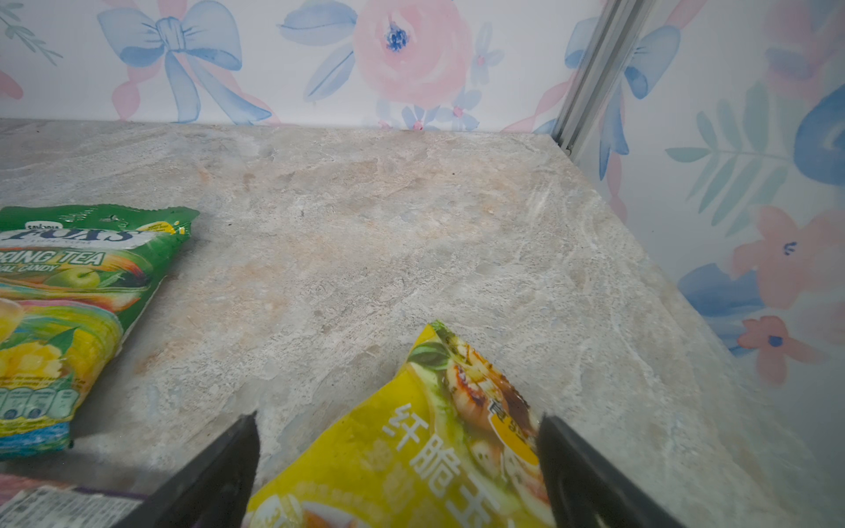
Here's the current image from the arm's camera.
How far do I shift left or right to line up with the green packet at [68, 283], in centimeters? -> Close to 19.0 cm left.
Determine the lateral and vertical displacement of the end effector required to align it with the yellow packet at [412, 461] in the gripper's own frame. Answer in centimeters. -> Go 0.6 cm right and 3.5 cm down.
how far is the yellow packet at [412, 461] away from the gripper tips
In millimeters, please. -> Close to 38 mm.
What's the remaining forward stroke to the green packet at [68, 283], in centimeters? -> 8.9 cm ahead.
